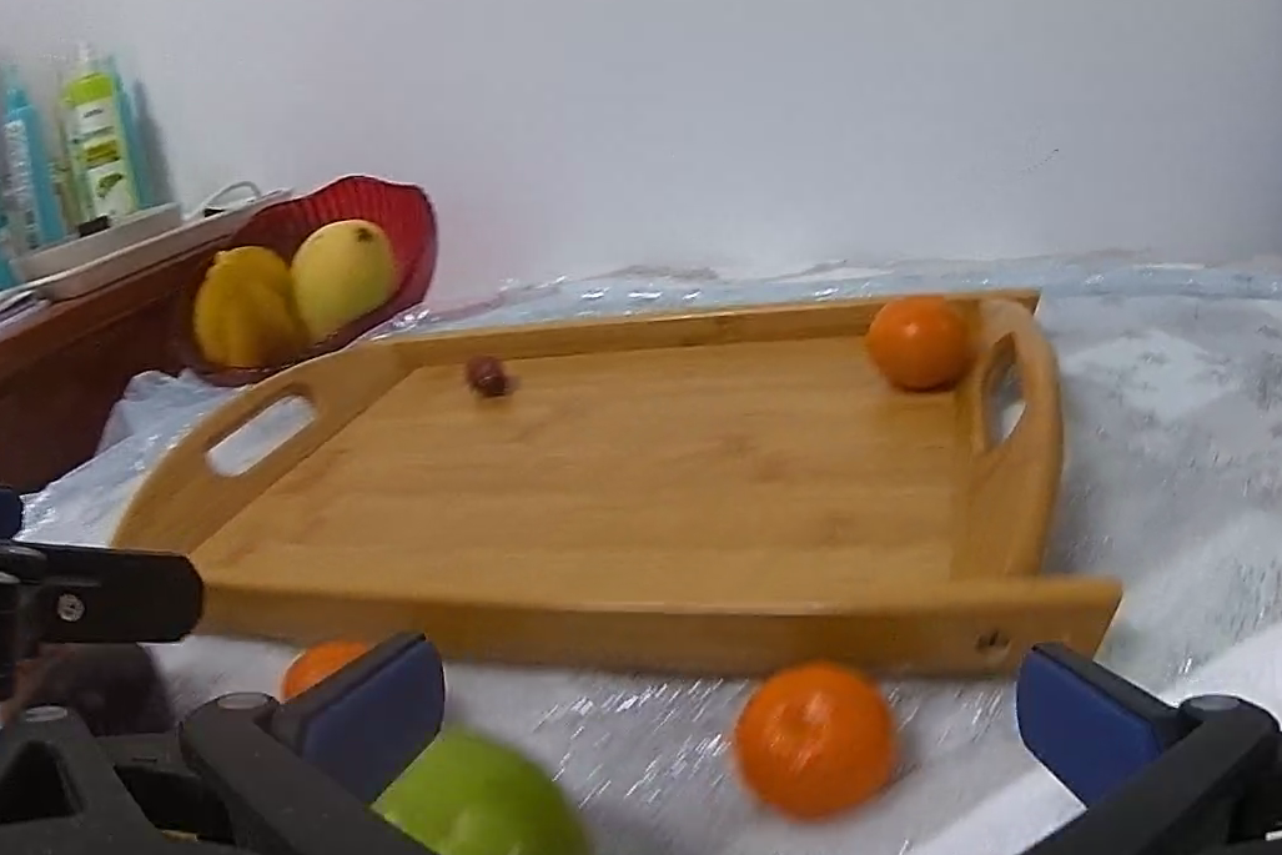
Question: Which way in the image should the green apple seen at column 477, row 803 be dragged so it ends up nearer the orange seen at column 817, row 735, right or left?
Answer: right

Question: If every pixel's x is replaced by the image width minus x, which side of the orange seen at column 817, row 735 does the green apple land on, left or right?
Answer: right

